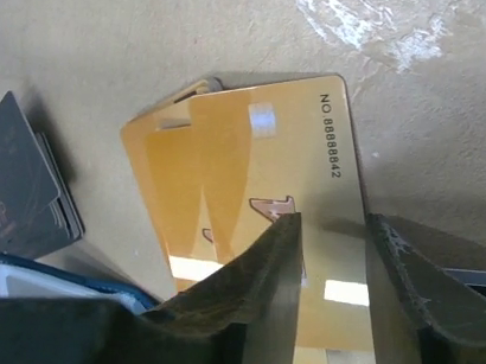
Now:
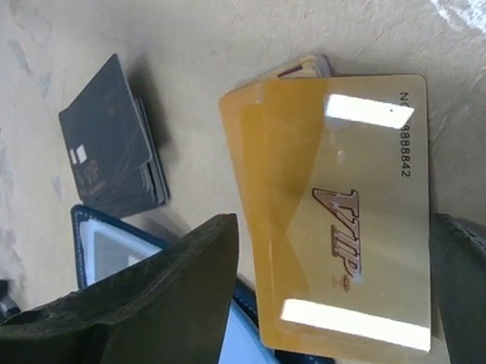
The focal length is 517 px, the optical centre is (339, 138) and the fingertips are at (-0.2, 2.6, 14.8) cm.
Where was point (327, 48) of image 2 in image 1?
[219, 71]
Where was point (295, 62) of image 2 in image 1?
[190, 87]
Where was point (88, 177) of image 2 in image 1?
out of view
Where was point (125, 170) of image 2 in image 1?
[34, 208]
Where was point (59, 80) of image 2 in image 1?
out of view
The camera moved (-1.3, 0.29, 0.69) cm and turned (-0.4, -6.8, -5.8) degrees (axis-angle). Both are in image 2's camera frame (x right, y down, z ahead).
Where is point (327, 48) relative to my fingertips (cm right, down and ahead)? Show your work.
Match in image 1: (219, 71)
Lens distortion: small
Corrected for the turn = (219, 71) rotated by (0.4, 6.8, 5.8) degrees = (289, 60)
Parallax in x = 289 - 327 = -38 px
Pixels from centre = 289 - 339 = -50 px
Depth = (focal length * move right - pixels from centre * move ahead) / parallax = (517 * (-1.3) - (-50) * 0.69) / (-38) = (-672.1 - (-34.5)) / (-38) = -637.6 / (-38) = 16.8 cm
Right of the camera = (x - centre x) * depth / focal length = (327 - 339) * 16.8 / 517 = -0.4 cm
Down from the camera = (y - centre y) * depth / focal length = (48 - 138) * 16.8 / 517 = -2.9 cm
From the fingertips = (right, down, depth) - fingertips = (-0.4, -2.9, 16.8) - (-0.2, 2.6, 14.8) = (-0.2, -5.5, 2.0) cm
Between the fingers? no
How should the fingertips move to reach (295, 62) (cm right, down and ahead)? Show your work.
Match in image 1: (190, 87)
Lens distortion: small
Corrected for the turn = (190, 87) rotated by (0.4, 6.8, 5.8) degrees = (260, 73)
Parallax in x = 260 - 295 = -35 px
Pixels from centre = 260 - 339 = -79 px
Depth = (focal length * move right - pixels from centre * move ahead) / parallax = (517 * (-1.3) - (-79) * 0.69) / (-35) = (-672.1 - (-54.51)) / (-35) = -617.59 / (-35) = 17.6 cm
Right of the camera = (x - centre x) * depth / focal length = (295 - 339) * 17.6 / 517 = -1.5 cm
Down from the camera = (y - centre y) * depth / focal length = (62 - 138) * 17.6 / 517 = -2.6 cm
From the fingertips = (right, down, depth) - fingertips = (-1.5, -2.6, 17.6) - (-0.2, 2.6, 14.8) = (-1.3, -5.2, 2.8) cm
Between the fingers? no
